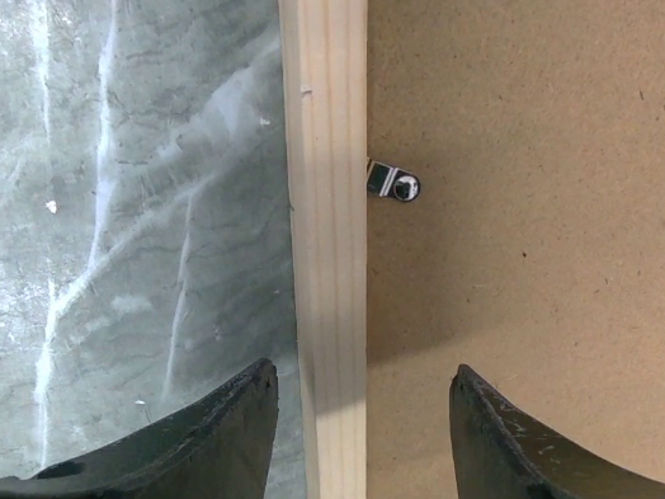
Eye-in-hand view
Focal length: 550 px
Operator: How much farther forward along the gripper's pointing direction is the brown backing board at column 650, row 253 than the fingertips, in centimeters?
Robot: ~5.0 centimeters
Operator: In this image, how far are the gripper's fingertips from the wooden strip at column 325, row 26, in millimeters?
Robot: ~84 millimeters
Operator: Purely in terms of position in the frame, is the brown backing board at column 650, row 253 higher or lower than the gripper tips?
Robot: Higher
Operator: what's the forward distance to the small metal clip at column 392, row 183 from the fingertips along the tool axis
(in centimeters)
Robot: ~3.5 centimeters
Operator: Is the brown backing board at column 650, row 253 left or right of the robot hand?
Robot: Right
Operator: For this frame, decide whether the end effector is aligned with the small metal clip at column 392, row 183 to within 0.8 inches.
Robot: No
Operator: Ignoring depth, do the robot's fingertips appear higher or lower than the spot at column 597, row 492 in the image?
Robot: Higher
